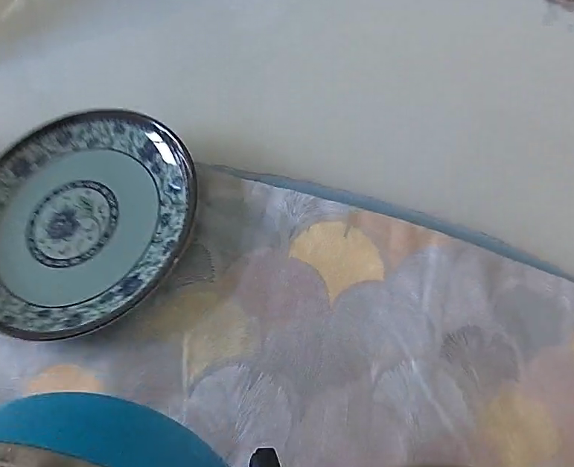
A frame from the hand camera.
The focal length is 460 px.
Of the point at (89, 177) and the point at (242, 362), the more remote from the camera is the point at (89, 177).
Of the point at (106, 136) and the point at (438, 92), the more remote from the camera is the point at (438, 92).
In camera coordinates, the point at (342, 459) has a depth of 8.6 inches.
The point at (573, 314) lies at roughly 10.3 inches from the camera.
The distance between the lens and the point at (224, 348) is 9.7 inches.
